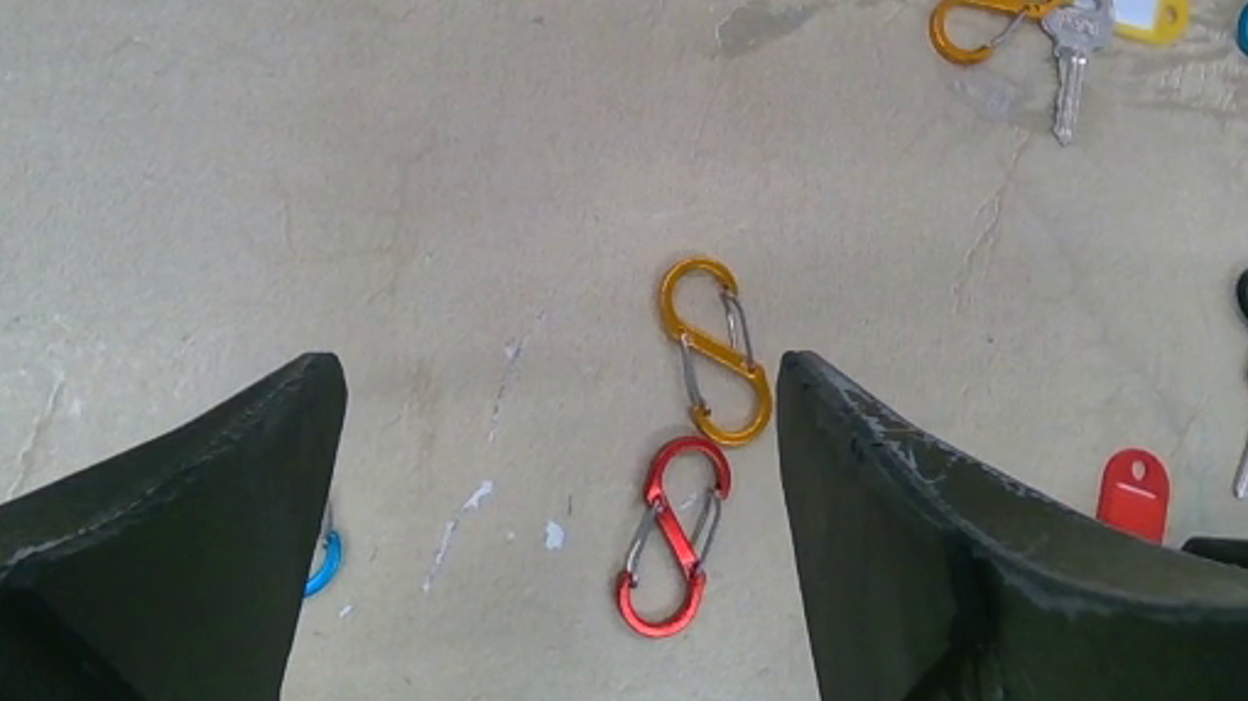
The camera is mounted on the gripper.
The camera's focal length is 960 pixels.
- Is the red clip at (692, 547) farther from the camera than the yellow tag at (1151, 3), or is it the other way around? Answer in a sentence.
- Between the red clip at (692, 547) and the yellow tag at (1151, 3), the more distant from the lens is the yellow tag.
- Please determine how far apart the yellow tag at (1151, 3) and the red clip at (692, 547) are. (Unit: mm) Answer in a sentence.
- A string stretched from the yellow tag at (1151, 3) to the red clip at (692, 547) would measure 228 mm.
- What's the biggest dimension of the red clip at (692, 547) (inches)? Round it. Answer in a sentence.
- The physical length of the red clip at (692, 547) comes to roughly 2 in.
